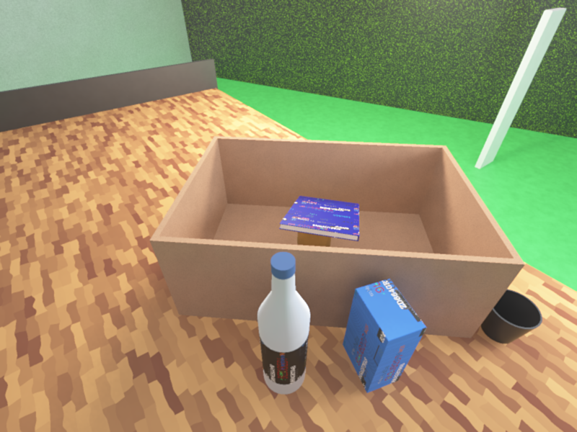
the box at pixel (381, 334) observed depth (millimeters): 439
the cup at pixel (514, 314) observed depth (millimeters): 621
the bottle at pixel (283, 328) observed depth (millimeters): 411
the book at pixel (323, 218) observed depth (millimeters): 625
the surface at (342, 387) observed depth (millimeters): 543
